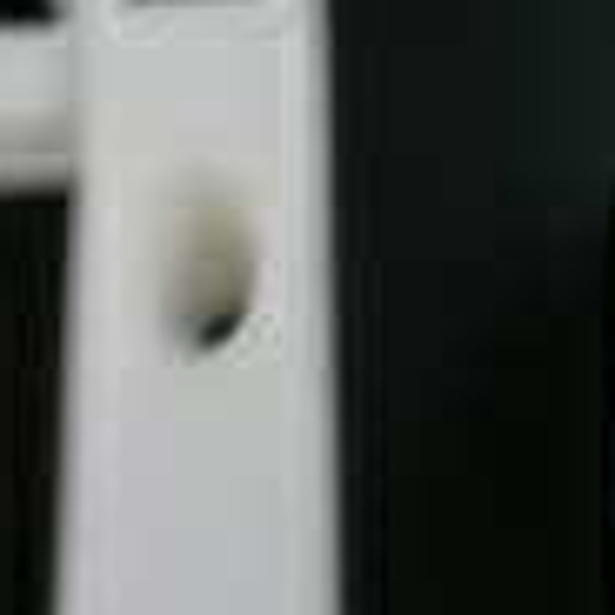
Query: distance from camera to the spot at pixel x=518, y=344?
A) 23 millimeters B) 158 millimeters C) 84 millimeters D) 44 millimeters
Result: B) 158 millimeters
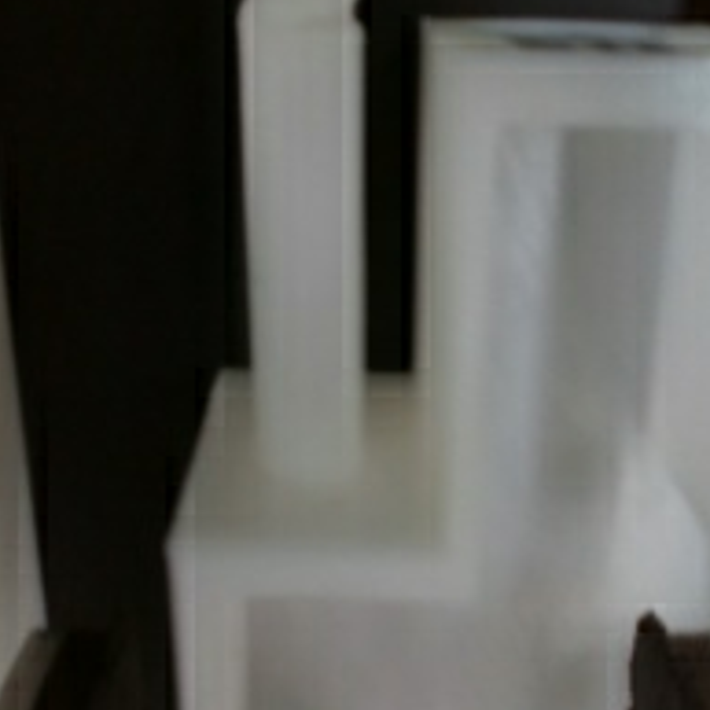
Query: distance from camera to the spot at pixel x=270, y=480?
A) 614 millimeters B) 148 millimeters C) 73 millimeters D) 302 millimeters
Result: C) 73 millimeters
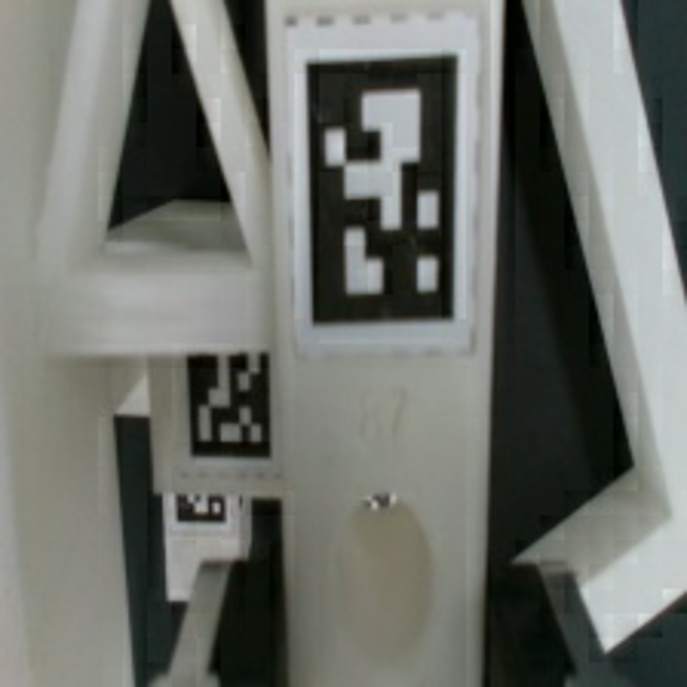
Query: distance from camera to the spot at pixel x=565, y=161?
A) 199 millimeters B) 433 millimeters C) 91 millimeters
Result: A) 199 millimeters
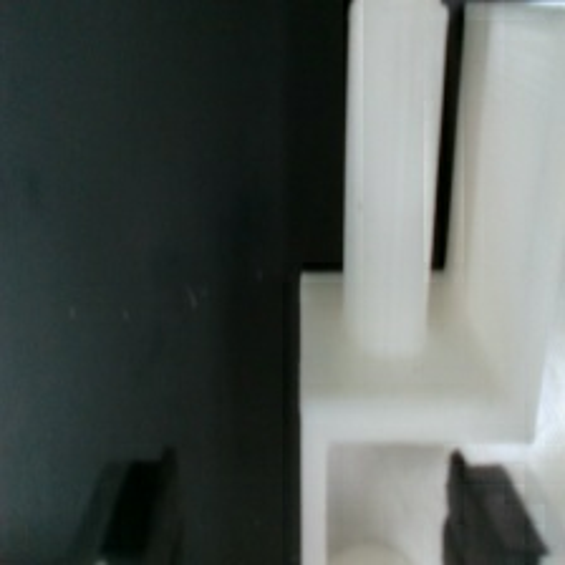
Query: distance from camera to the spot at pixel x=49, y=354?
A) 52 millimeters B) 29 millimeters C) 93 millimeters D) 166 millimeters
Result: C) 93 millimeters
